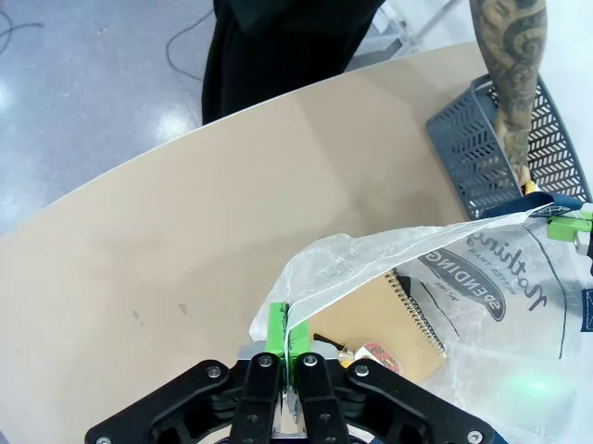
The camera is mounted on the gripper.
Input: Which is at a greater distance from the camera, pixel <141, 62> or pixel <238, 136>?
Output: Pixel <141, 62>
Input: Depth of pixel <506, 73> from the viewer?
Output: 27.9 cm
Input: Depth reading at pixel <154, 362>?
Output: 35.2 cm
